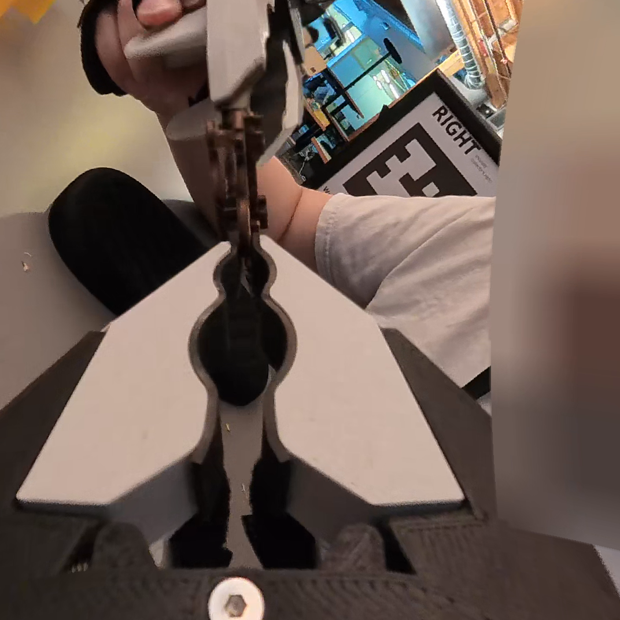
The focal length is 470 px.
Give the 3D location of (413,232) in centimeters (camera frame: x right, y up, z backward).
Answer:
(8.9, 7.0, -43.0)

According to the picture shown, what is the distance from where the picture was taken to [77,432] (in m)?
0.07

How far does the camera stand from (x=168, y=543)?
19.9cm

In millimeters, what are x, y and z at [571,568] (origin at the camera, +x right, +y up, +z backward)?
(31, -31, -64)

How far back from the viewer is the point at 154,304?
3.93 inches

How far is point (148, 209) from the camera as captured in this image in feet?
1.02

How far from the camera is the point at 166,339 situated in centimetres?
9.1

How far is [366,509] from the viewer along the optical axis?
67 millimetres

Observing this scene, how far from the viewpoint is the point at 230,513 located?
0.25 metres

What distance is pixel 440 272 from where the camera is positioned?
40.9 centimetres

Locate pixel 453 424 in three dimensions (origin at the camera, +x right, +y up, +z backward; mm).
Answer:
(22, -18, -80)

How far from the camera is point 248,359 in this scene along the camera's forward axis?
0.32 m
